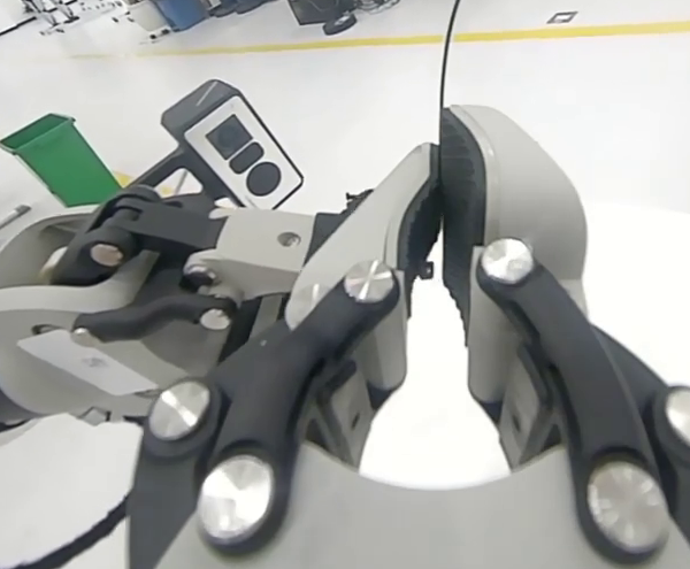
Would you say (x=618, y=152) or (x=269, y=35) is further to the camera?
(x=269, y=35)

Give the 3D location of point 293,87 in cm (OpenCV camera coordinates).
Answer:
(-29.1, -111.3, 280.6)

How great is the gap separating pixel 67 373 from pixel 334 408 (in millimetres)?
136

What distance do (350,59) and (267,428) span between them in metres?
3.018

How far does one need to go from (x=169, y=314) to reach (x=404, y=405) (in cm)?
26.6

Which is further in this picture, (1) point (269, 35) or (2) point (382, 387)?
(1) point (269, 35)

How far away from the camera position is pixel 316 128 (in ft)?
7.675

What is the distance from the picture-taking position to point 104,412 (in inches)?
8.49

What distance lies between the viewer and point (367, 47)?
9.212 feet

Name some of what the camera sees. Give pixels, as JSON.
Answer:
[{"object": "zip tie", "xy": [443, 82]}]

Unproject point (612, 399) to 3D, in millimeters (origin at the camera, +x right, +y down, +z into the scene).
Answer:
(35, 14, 68)

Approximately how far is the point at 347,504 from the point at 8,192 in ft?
12.257

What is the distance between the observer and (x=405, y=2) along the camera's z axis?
3.168 m

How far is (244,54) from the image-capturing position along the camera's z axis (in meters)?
3.611

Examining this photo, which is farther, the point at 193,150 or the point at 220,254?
the point at 193,150

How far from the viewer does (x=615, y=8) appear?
76.09 inches

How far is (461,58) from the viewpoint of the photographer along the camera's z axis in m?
2.261

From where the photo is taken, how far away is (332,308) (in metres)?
0.085
